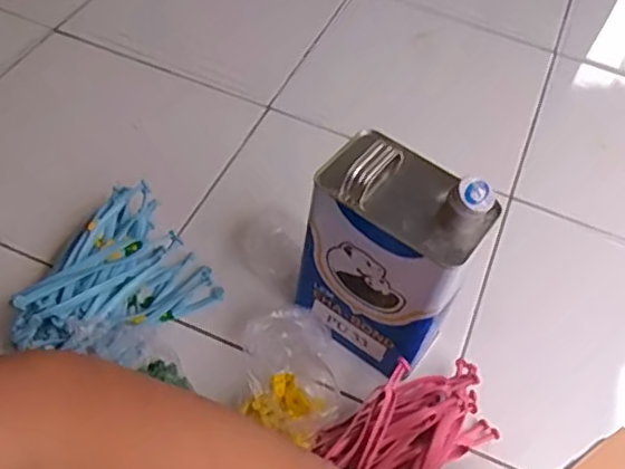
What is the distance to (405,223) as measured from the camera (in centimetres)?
61.3

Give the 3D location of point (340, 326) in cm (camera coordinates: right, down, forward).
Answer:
(3.3, 10.7, 76.2)

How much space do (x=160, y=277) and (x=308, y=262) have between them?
192mm

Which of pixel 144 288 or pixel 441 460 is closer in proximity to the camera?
pixel 441 460

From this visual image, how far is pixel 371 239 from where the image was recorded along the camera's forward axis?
639 millimetres

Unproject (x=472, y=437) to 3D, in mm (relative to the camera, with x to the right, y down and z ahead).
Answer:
(177, 224, 726)

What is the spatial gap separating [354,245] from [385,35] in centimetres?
60.7

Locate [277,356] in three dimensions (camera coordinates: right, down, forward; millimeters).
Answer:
(-40, 139, 746)

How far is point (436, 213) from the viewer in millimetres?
630

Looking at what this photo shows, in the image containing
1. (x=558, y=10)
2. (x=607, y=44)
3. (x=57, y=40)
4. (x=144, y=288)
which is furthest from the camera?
(x=607, y=44)

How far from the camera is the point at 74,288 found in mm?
728

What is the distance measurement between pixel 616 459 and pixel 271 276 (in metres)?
0.43

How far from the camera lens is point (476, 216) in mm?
622

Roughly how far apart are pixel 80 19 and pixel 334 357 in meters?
0.72

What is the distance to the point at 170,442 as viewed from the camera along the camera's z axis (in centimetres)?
24.1

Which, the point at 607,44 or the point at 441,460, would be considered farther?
the point at 607,44

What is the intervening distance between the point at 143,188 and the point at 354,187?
295 millimetres

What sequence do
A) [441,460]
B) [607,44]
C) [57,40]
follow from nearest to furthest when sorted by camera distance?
[441,460] < [57,40] < [607,44]

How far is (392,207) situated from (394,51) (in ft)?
1.92

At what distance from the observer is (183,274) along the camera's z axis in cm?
80.5

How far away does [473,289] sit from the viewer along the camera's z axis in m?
0.84

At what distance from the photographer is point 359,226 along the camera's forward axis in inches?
24.66

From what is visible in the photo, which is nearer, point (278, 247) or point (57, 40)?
point (278, 247)
